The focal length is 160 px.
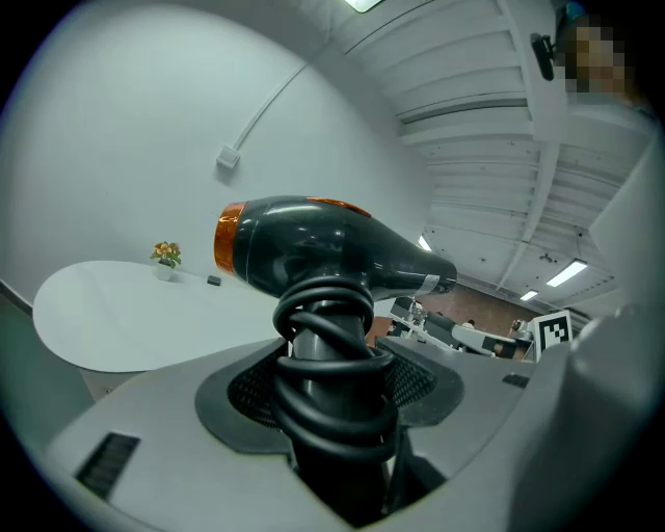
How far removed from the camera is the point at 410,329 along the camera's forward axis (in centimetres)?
305.5

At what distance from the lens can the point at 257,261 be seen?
0.335ft

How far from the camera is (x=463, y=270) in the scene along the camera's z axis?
4.178 m

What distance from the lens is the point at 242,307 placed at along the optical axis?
1.977 feet

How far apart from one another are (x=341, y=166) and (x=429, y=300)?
573.1 centimetres

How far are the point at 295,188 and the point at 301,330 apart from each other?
848mm

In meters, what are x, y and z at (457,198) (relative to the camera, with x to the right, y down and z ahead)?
(1.740, -0.918, 1.741)

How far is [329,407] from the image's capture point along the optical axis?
67 millimetres

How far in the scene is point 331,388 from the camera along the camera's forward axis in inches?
2.85

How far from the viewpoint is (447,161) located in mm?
1292

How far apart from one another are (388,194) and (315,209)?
133.7 cm

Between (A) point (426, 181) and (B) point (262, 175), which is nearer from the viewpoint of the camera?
(B) point (262, 175)

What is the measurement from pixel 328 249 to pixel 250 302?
0.713 m

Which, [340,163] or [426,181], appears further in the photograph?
[426,181]

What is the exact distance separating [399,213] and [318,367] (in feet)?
5.120

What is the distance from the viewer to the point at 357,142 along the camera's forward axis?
91.4 cm

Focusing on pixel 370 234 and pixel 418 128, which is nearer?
pixel 370 234

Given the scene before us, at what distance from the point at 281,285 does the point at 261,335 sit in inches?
19.82

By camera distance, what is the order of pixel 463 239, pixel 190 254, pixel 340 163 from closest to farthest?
1. pixel 190 254
2. pixel 340 163
3. pixel 463 239

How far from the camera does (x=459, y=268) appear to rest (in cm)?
420.7

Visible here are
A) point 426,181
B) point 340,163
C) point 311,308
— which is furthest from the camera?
point 426,181

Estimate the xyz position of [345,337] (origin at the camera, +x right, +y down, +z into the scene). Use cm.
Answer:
(0.8, 4.2, 8.6)

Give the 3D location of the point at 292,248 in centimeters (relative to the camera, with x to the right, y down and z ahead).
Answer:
(-2.6, -1.1, 10.2)
